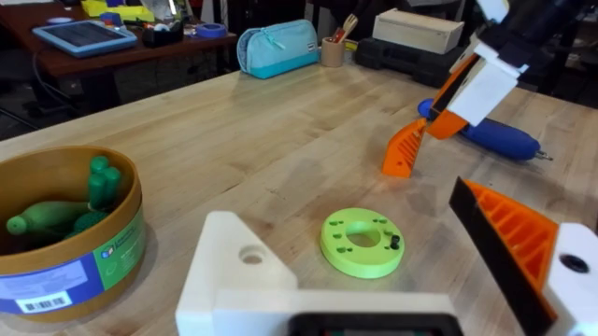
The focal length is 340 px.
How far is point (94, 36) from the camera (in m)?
1.054
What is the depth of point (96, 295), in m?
0.283
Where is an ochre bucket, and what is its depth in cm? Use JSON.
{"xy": [94, 266], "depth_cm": 26.5}
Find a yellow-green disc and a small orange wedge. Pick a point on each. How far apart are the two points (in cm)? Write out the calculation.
Yellow-green disc: pixel (361, 244), depth ≈ 36.9 cm
Small orange wedge: pixel (403, 153), depth ≈ 46.8 cm
Offset in the image plane ≈ 12.9 cm
Depth offset = 46.8 − 36.9 = 9.9 cm
Distance = √(offset in the image plane² + depth offset²) = √(12.9² + 9.9²) = 16.3 cm
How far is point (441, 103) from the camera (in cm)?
35.3
